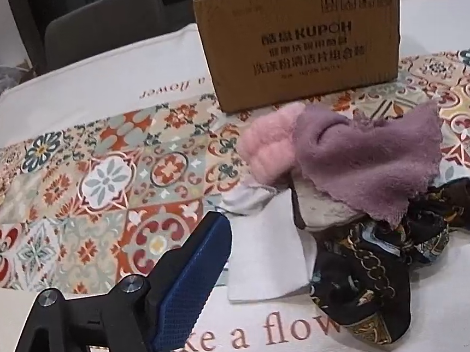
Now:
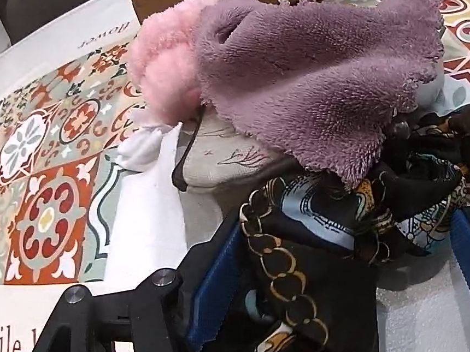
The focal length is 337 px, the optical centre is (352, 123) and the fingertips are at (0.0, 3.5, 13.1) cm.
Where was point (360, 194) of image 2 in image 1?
[400, 231]
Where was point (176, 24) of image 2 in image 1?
[280, 125]
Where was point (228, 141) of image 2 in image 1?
[324, 202]
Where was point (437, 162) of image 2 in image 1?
[434, 215]
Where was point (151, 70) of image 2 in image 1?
[263, 152]
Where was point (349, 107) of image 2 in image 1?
[394, 189]
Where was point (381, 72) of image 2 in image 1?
[410, 171]
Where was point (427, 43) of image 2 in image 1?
[434, 154]
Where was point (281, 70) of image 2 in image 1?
[354, 164]
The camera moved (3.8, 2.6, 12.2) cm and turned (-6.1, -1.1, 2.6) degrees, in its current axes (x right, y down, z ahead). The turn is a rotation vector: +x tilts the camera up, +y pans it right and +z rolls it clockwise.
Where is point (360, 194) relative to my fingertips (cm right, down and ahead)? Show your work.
Same point in image 1: (400, 231)
Lens distortion: too large to triangulate
Depth by eye ≈ 11.1 cm
Right of the camera = (x − centre x) × depth / focal length = (360 − 352) × 11.1 / 337 = 0.3 cm
Down from the camera = (y − centre y) × depth / focal length = (194 − 123) × 11.1 / 337 = 2.3 cm
Offset = (right, down, depth) − fingertips = (0.3, 2.3, 11.1) − (0.0, 3.5, 13.1) = (0.3, -1.2, -2.0) cm
Between the fingers? maybe
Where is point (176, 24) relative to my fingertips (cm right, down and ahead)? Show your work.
Same point in image 1: (280, 125)
Lens distortion: too large to triangulate
Depth by eye ≈ 15.2 cm
Right of the camera ≈ -9.1 cm
Down from the camera ≈ -5.2 cm
Offset = (right, down, depth) − fingertips = (-9.1, -5.2, 15.2) − (0.0, 3.5, 13.1) = (-9.1, -8.7, 2.1) cm
Between the fingers? no
